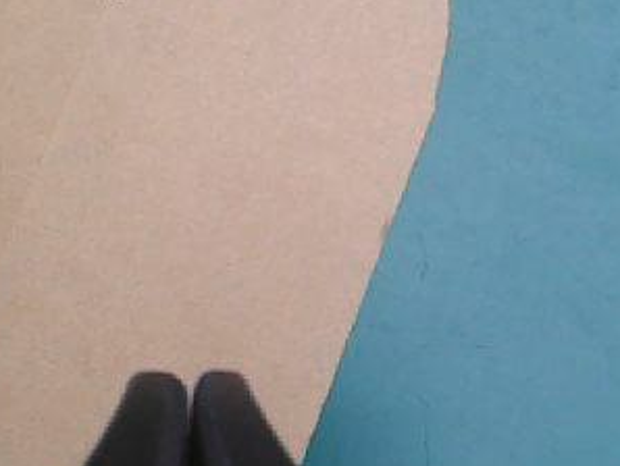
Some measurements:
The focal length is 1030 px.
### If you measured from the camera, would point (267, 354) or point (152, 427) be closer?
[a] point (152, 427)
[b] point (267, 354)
a

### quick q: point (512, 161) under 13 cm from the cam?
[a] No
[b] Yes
a

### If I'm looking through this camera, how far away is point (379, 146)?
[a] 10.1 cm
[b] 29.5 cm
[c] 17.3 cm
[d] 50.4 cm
b

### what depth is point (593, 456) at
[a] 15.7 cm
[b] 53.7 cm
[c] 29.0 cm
c

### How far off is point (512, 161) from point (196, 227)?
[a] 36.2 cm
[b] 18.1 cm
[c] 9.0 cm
c

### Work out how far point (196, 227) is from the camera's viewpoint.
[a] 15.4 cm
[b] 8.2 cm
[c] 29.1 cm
c

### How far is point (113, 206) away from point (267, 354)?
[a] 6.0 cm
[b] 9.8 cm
a

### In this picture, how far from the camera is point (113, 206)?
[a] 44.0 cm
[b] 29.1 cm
b

